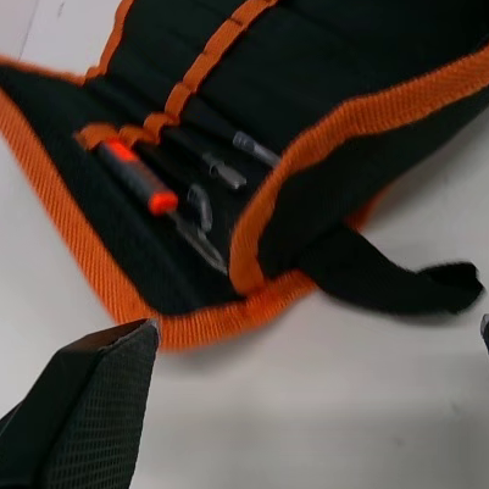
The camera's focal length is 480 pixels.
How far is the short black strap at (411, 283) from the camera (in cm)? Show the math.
True span ≈ 4.9 cm
Endpoints: (305, 253), (474, 302)
Span in the image = sqrt((474 - 305)^2 + (302 - 253)^2) = 176 px
Depth = focal length * true span / span in the image = 480 * 4.9 / 176 = 13.4 cm
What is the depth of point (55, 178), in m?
0.151
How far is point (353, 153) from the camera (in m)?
0.119
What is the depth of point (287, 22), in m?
0.192
